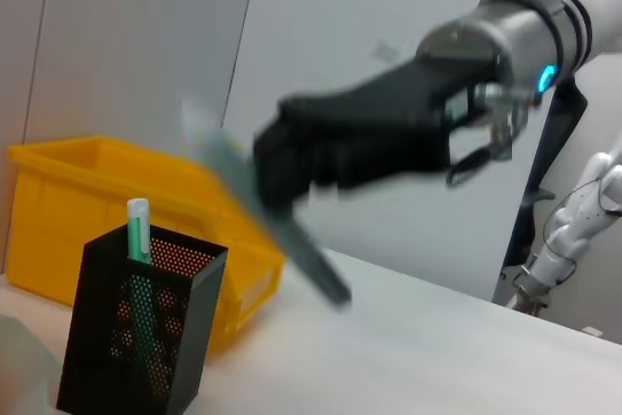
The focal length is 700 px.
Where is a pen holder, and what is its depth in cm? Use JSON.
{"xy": [142, 316], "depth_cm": 41.7}
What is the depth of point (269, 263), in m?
0.629
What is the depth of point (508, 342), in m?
0.726
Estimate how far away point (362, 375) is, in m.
0.582
